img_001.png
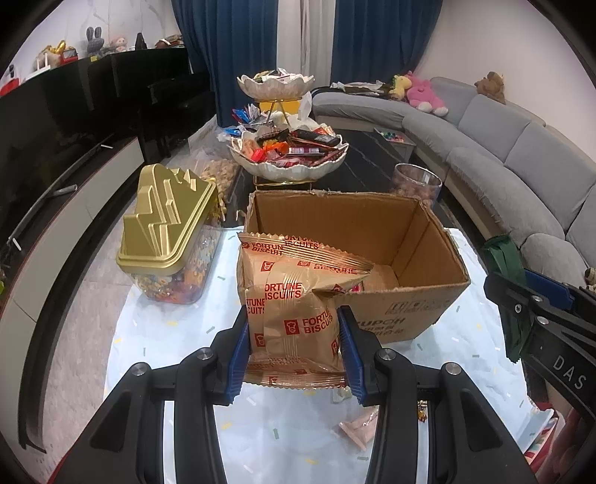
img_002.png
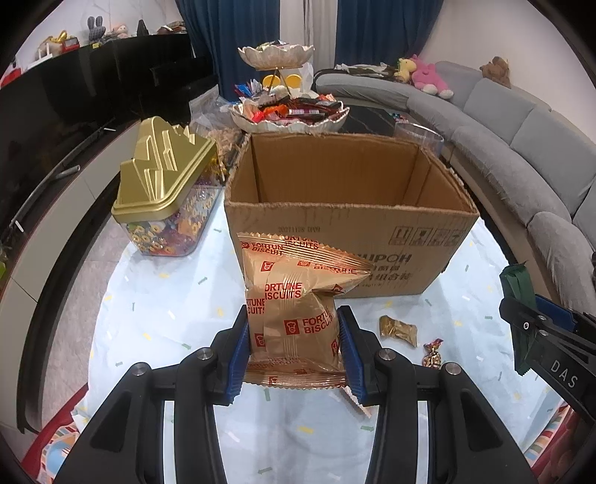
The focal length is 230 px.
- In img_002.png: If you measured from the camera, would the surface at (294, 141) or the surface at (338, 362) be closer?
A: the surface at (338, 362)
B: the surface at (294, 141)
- A
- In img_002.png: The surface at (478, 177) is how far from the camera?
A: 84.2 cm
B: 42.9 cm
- A
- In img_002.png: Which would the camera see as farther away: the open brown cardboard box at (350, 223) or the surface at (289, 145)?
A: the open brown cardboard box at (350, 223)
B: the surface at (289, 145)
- B
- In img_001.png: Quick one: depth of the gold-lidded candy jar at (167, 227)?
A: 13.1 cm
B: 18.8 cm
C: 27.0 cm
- C
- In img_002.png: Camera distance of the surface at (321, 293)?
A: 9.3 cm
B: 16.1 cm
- A
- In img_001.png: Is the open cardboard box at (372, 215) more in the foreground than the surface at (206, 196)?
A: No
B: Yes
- B
